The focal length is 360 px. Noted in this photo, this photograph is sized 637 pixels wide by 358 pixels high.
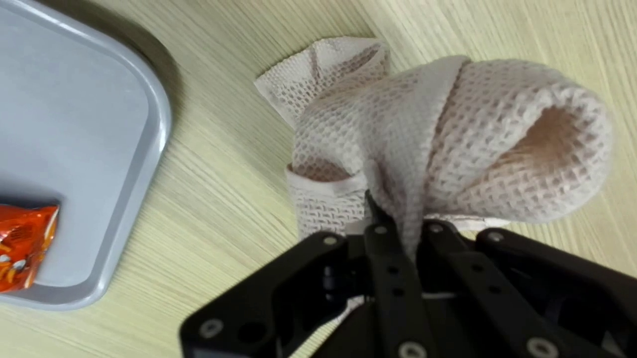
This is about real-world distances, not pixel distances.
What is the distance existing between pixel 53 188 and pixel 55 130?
58 mm

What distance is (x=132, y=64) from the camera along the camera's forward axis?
24.5cm

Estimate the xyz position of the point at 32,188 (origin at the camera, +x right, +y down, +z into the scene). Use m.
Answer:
(-0.244, 0.012, 0.306)

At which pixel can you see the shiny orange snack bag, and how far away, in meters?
[25,243], 0.301 meters

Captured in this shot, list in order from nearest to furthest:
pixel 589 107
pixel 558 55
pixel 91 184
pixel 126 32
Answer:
pixel 589 107, pixel 126 32, pixel 558 55, pixel 91 184

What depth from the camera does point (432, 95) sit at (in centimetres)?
13.5

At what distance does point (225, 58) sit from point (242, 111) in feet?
0.139

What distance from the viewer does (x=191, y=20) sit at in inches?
9.79

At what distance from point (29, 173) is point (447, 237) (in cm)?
33.3

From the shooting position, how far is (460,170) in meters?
0.134

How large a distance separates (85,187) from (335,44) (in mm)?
241

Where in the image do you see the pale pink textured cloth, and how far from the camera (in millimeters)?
[497, 129], 124 millimeters

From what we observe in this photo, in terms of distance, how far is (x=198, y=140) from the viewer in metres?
0.300

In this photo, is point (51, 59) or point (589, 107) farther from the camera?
point (51, 59)

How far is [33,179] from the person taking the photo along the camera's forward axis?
30.1cm

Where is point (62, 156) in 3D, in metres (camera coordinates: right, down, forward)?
(-0.208, -0.015, 0.292)

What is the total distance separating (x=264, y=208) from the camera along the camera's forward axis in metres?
0.347

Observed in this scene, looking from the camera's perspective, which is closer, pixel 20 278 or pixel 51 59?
pixel 51 59

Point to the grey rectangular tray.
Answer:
(74, 114)

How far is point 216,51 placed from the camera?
26.2cm
